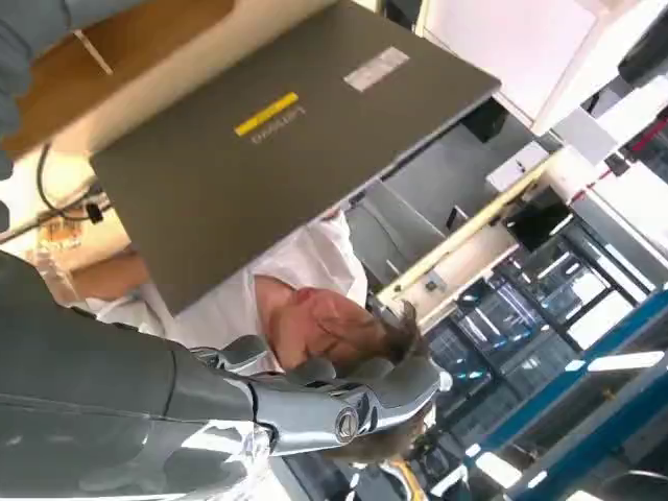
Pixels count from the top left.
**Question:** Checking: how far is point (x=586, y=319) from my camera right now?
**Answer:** 205 inches

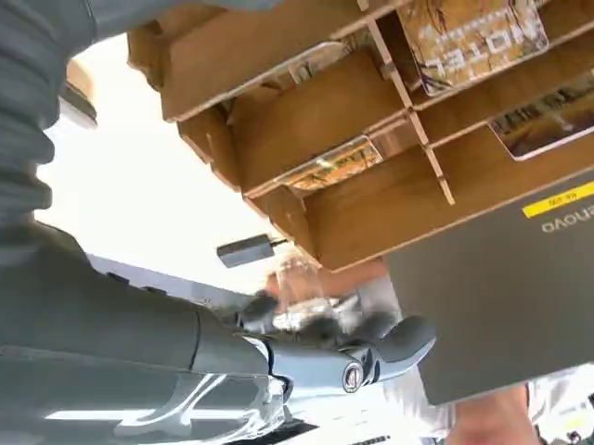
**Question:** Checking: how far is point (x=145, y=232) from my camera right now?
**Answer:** 18 inches

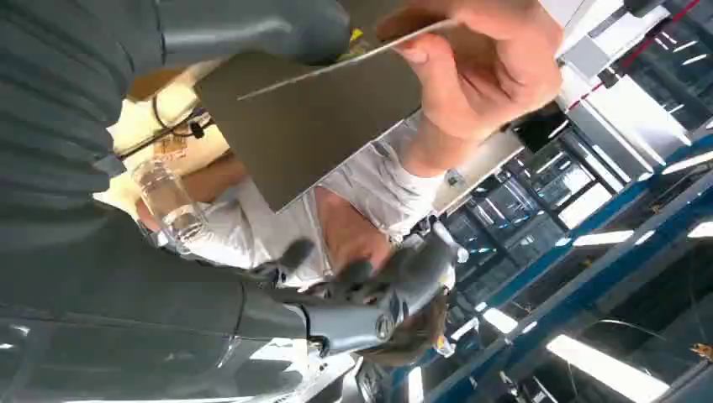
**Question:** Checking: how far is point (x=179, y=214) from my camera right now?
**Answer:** 22 inches

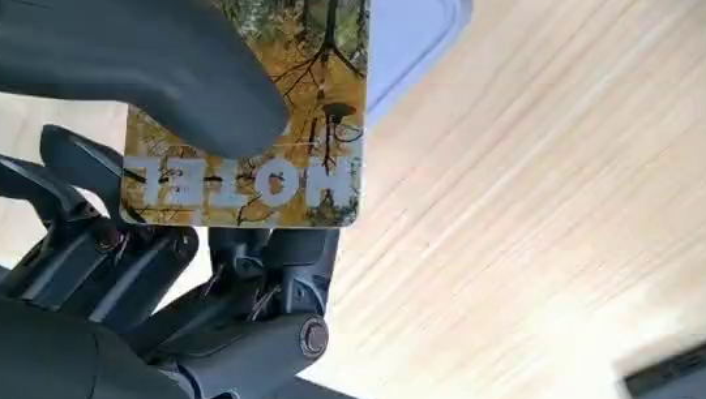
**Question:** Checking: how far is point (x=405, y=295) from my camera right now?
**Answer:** 11 inches

